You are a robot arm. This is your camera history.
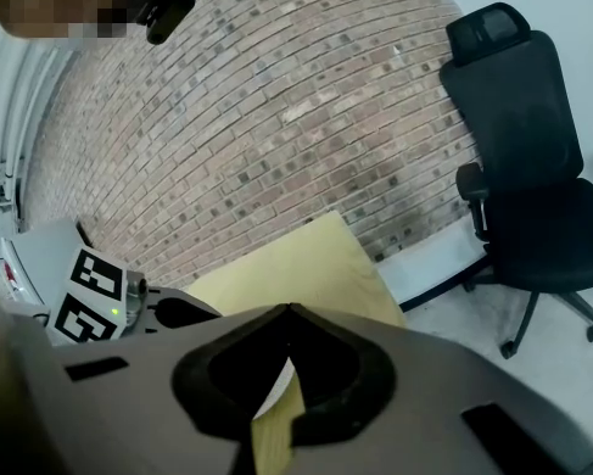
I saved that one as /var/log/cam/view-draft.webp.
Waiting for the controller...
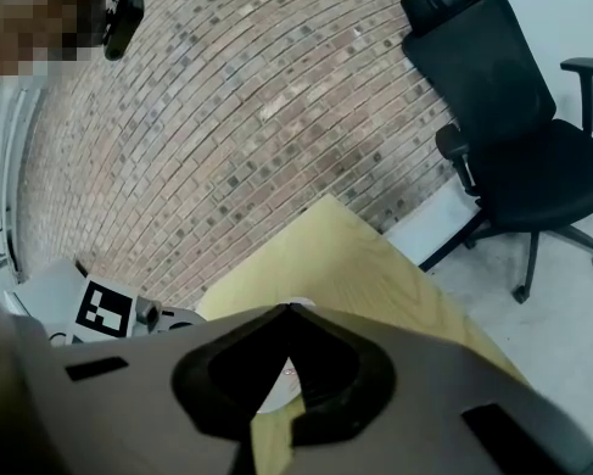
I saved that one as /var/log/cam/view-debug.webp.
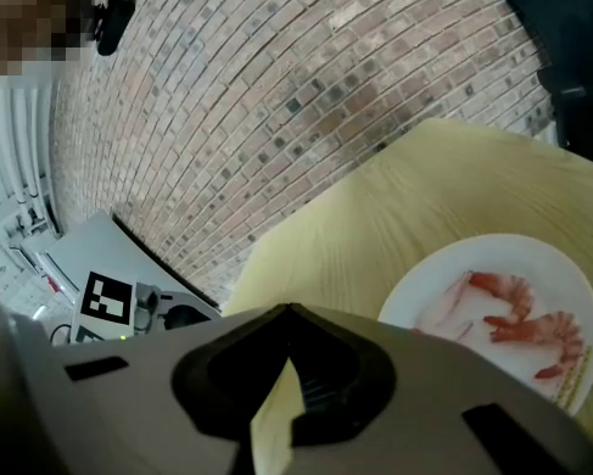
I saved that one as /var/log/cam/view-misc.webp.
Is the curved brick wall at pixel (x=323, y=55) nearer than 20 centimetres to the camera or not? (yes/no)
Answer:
no
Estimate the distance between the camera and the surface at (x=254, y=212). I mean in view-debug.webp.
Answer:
~77.2 centimetres
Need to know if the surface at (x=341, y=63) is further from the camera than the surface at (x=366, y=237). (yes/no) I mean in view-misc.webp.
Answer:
yes
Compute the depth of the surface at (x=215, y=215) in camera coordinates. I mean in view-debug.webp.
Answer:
~76.8 centimetres
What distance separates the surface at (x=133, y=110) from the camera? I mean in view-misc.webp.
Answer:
~53.4 centimetres
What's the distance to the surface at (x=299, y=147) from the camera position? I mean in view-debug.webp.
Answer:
~66.3 centimetres
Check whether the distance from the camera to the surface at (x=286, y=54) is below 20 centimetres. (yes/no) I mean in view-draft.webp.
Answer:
no
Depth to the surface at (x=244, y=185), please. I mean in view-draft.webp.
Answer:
~71.9 centimetres
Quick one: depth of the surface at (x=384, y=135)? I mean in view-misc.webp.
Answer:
~52.0 centimetres
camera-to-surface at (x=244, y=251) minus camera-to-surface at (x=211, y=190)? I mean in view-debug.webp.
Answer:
~13.4 centimetres
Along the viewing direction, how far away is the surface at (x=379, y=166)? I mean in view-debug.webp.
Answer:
~70.5 centimetres
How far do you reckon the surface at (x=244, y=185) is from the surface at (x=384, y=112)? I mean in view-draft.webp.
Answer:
~63.7 centimetres
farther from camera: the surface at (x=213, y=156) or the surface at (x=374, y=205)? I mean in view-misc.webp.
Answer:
the surface at (x=213, y=156)
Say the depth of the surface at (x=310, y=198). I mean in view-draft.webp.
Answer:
~72.6 centimetres
